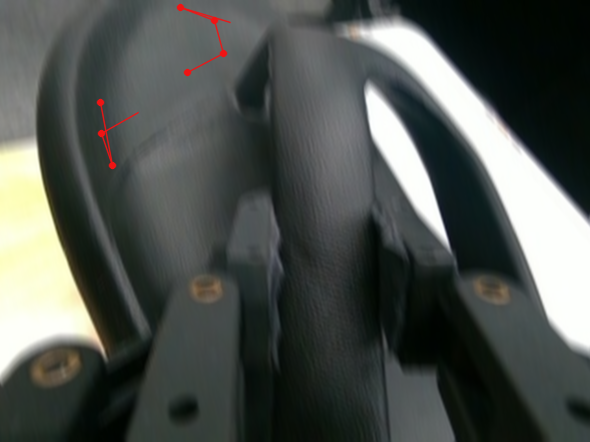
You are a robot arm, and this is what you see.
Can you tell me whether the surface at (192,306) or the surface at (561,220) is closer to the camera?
the surface at (192,306)
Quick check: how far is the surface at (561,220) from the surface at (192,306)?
0.258 metres
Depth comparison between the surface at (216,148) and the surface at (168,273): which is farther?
the surface at (216,148)
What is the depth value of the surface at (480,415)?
0.063 metres
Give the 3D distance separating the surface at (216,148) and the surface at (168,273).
0.051 metres
